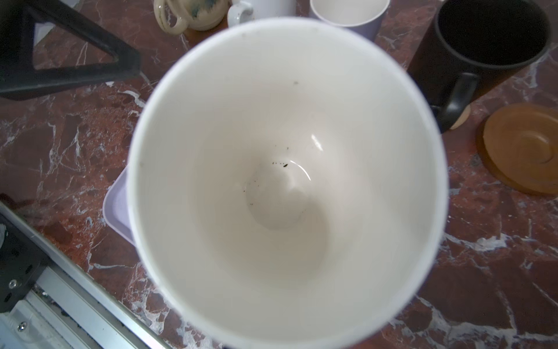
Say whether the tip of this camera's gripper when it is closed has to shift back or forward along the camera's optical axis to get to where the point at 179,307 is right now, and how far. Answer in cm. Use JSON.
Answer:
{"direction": "back", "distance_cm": 4.8}

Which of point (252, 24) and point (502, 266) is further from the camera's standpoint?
point (502, 266)

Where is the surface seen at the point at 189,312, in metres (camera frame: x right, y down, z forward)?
(-0.019, 0.030, 0.046)

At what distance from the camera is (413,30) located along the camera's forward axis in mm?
314

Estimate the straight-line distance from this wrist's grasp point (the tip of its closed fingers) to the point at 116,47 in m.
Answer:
0.169

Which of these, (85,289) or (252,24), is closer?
(252,24)

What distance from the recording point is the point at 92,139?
1.059 feet

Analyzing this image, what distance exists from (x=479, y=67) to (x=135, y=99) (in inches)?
17.42

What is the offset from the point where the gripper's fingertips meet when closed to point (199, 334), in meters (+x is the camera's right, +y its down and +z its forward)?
(-0.080, 0.118, 0.128)

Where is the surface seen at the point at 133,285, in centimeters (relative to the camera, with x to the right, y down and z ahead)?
(-17.3, 12.9, 24.7)

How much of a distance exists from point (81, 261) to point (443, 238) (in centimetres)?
45.5

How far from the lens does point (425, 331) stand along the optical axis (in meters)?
0.201

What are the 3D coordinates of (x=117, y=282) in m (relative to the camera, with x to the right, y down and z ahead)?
(-0.195, 0.127, 0.251)

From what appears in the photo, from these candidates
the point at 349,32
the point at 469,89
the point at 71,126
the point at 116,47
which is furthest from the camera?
the point at 71,126

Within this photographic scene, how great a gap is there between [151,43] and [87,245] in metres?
0.341

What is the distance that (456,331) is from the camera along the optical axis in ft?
0.650

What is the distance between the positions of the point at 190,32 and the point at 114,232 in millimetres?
335

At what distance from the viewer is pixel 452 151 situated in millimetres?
252

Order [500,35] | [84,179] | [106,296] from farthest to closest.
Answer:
[84,179], [106,296], [500,35]

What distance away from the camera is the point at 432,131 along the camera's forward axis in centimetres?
5.0

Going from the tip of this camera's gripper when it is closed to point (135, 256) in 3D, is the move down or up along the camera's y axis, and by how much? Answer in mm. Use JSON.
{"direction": "down", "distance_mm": 49}

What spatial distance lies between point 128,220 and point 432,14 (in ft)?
1.809

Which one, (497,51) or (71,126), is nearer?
(497,51)

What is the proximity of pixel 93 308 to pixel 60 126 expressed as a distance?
0.291 metres

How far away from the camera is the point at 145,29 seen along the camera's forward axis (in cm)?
38.8

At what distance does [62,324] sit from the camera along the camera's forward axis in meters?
0.242

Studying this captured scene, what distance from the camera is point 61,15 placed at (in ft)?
0.397
